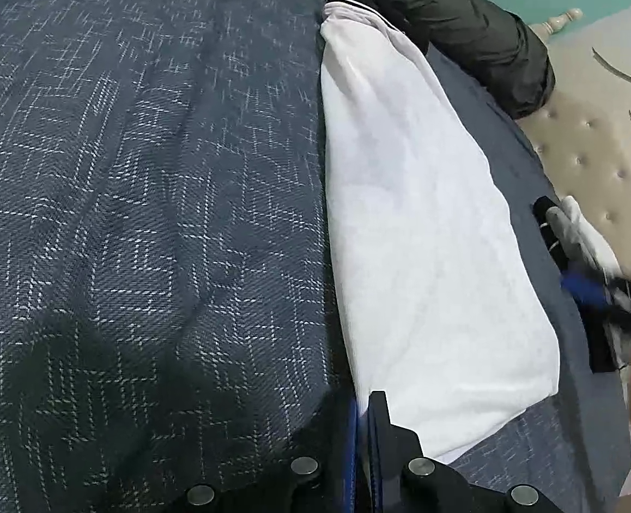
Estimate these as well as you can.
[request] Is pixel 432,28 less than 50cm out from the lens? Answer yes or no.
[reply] No.
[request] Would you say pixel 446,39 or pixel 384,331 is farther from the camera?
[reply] Pixel 446,39.
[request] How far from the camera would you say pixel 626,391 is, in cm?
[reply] 51.7cm.
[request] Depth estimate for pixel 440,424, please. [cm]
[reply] 12.3cm.
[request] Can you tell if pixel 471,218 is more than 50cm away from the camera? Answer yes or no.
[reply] No.
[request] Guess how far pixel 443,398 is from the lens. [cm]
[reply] 12.8cm.
